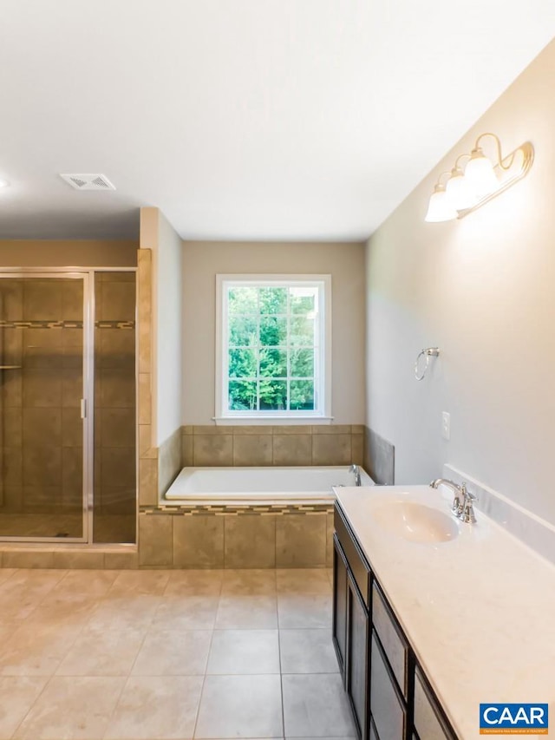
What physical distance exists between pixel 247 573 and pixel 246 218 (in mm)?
2466

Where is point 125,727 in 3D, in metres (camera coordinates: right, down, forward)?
(-0.59, 1.37, 1.64)

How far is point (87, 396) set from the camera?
10.1 ft

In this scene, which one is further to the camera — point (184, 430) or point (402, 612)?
point (184, 430)

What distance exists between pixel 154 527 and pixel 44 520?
3.32ft

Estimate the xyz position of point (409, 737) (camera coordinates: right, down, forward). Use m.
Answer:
(0.31, 0.85, 0.99)

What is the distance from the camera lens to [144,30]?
1.34 m

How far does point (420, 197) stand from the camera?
2.47 m

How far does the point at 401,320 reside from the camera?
2797 millimetres

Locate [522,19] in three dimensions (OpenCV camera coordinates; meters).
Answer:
(0.74, -1.05, 1.28)

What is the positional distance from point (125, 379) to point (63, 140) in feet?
5.17

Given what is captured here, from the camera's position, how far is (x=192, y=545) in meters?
2.89

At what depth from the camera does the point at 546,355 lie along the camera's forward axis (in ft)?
4.54

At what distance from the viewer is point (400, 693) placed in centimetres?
106

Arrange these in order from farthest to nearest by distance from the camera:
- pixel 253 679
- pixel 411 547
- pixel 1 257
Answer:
1. pixel 1 257
2. pixel 253 679
3. pixel 411 547

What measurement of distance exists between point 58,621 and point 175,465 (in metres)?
1.33

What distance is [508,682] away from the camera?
0.83m

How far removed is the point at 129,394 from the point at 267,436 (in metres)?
1.25

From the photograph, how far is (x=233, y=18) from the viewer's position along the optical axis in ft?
4.24

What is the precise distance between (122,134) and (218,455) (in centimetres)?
253

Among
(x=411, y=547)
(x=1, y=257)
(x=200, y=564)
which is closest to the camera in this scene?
(x=411, y=547)

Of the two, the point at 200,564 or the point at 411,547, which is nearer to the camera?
the point at 411,547

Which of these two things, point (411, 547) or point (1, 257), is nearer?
point (411, 547)
